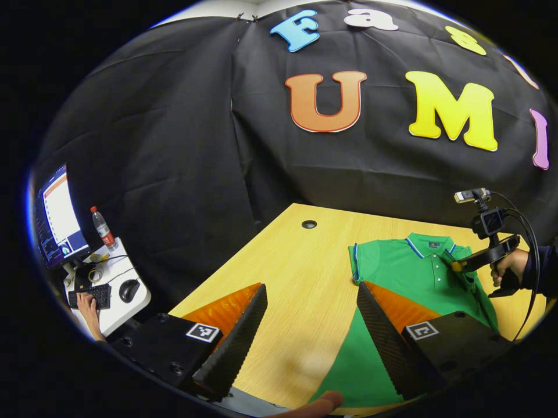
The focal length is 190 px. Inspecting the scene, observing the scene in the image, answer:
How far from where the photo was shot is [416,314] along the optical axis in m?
0.072

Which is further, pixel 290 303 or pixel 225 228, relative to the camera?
pixel 225 228

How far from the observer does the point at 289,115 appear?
64.6cm

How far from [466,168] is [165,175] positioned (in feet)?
3.477

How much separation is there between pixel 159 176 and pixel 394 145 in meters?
0.834

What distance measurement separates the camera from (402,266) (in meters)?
0.373

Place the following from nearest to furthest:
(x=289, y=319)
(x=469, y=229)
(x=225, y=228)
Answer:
(x=289, y=319)
(x=469, y=229)
(x=225, y=228)

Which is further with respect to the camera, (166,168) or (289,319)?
(166,168)

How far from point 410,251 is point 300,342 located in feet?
1.312

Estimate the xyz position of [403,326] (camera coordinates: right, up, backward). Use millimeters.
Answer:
(63, -74, -64)

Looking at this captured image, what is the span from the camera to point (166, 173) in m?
0.597

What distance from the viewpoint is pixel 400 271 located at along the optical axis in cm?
36.1

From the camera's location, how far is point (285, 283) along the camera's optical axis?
15.86 inches

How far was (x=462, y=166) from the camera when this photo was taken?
0.367 metres

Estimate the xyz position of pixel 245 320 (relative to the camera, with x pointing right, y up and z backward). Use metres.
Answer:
(-0.024, -0.076, -0.094)

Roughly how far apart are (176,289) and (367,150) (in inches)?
41.40

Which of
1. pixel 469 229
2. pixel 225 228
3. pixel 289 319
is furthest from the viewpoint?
pixel 225 228

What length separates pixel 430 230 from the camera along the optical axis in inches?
18.79

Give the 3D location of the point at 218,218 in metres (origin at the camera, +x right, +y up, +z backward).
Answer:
(-0.269, -0.046, -0.789)

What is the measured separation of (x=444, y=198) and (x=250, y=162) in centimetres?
79.2

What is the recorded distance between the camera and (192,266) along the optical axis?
2.496ft

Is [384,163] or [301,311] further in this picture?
[384,163]

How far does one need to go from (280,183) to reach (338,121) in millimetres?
380
